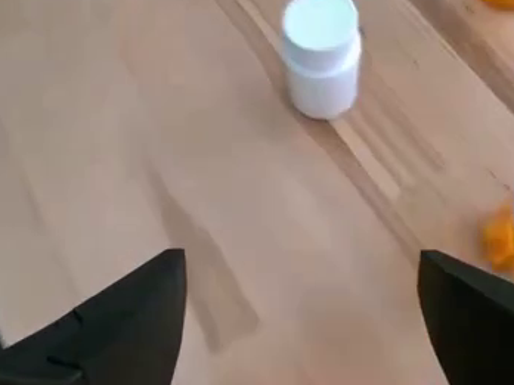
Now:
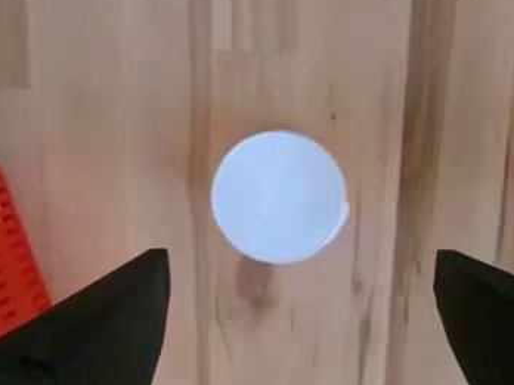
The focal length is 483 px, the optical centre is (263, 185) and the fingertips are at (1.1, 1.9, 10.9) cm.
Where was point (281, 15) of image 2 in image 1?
[419, 148]
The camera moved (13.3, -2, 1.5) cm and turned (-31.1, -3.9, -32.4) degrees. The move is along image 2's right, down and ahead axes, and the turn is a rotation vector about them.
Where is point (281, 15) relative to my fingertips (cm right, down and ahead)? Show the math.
In image 1: (419, 148)
Lens distortion: small
Corrected for the turn = (419, 148) rotated by (31.1, 3.9, 32.4) degrees = (559, -17)
Parallax in x = 559 - 281 = 278 px
Pixels from centre = 559 - 263 = 296 px
Depth = (focal length * move right - pixels from centre * move ahead) / parallax = (483 * 13.3 - 296 * 1.5) / 278 = (6423.9 - 444) / 278 = 5979.9 / 278 = 21.5 cm
Right of the camera = (x - centre x) * depth / focal length = (281 - 263) * 21.5 / 483 = 0.8 cm
Down from the camera = (y - centre y) * depth / focal length = (15 - 185) * 21.5 / 483 = -7.6 cm
Offset = (right, down, depth) - fingertips = (0.8, -7.6, 21.5) - (1.1, 1.9, 10.9) = (-0.3, -9.5, 10.6) cm
Between the fingers? no
